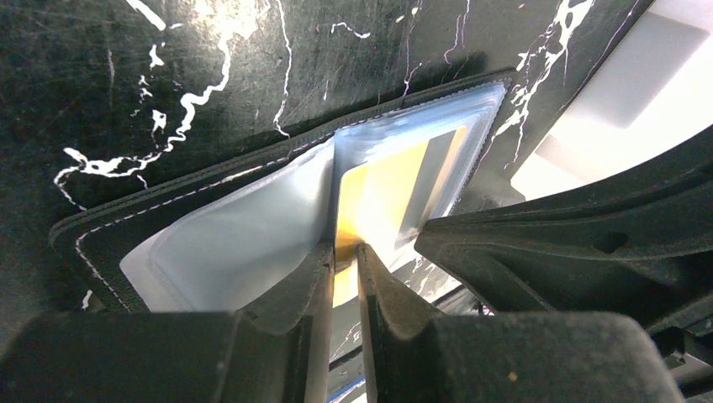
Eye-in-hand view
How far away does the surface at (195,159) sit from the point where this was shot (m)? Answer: Roughly 0.092 m
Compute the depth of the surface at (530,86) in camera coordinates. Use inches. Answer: Roughly 6.9 in
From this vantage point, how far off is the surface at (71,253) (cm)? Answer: Roughly 8.4 cm
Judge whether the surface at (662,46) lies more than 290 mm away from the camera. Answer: No
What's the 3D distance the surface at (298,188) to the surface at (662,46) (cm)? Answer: Roughly 21.3 cm
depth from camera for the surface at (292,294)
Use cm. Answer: Roughly 8.9 cm
